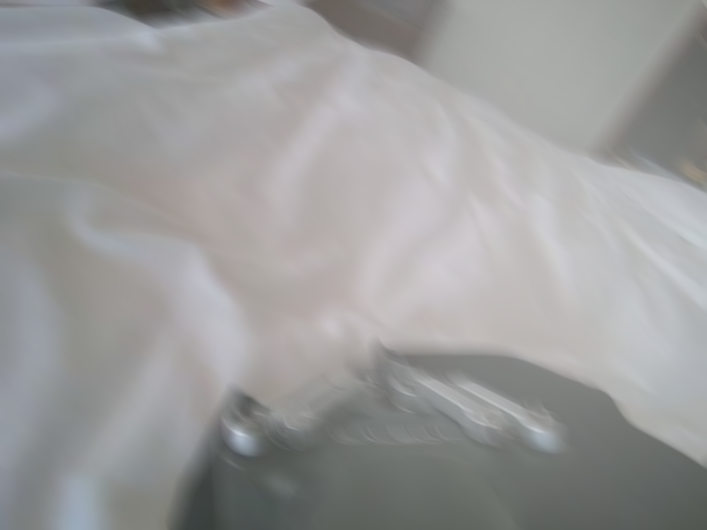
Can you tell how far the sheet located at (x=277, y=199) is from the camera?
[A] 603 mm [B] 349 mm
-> B
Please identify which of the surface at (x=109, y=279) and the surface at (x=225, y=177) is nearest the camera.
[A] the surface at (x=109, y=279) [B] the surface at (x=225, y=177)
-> A
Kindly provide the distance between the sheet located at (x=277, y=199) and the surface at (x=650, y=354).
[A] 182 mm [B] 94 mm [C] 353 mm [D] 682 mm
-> C
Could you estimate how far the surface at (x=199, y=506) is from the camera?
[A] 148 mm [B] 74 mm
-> A
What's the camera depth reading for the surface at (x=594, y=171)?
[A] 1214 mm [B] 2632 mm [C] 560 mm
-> A
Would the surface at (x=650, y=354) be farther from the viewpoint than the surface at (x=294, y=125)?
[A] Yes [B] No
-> B
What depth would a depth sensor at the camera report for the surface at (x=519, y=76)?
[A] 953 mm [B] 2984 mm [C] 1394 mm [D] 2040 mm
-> B
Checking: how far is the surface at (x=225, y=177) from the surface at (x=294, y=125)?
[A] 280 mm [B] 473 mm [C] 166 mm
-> C
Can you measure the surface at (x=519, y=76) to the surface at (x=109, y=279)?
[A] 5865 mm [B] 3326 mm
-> B
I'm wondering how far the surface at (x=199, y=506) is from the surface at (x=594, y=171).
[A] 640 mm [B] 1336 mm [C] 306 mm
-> B
